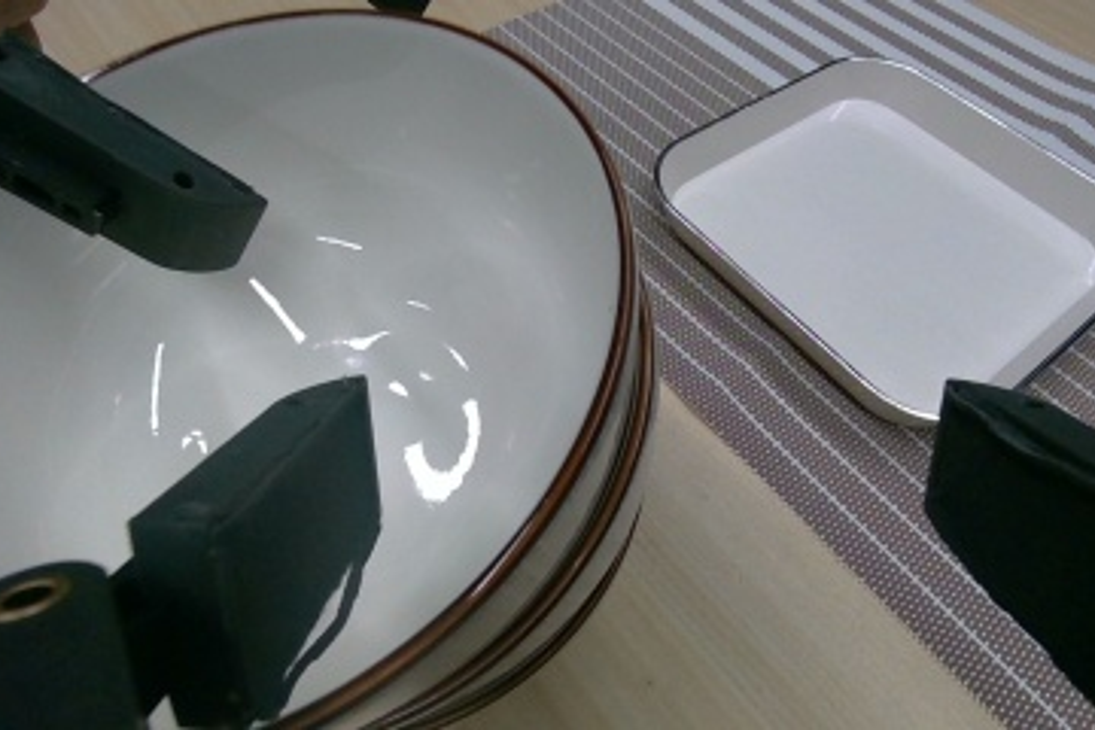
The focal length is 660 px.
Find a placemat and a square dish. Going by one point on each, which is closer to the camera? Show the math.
Placemat: pixel (661, 62), depth ≈ 32.3 cm
Square dish: pixel (920, 244), depth ≈ 26.2 cm
Comparison: 26.2 < 32.3
Closer to the camera: square dish
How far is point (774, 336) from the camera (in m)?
0.237
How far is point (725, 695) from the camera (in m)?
0.175
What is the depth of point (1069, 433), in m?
0.074
